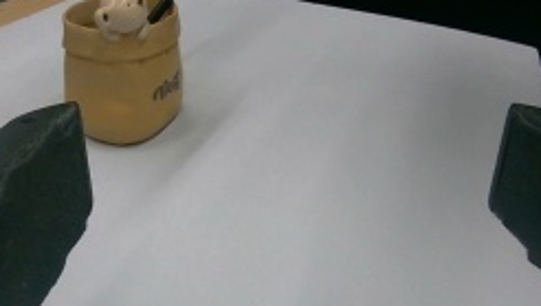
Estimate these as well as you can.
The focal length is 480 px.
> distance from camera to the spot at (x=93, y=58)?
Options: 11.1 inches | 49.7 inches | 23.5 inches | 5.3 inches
11.1 inches
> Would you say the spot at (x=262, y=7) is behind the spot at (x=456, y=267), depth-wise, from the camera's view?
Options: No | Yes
Yes
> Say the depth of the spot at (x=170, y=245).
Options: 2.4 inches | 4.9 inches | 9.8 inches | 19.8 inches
9.8 inches
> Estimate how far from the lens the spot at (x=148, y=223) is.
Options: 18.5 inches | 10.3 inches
10.3 inches
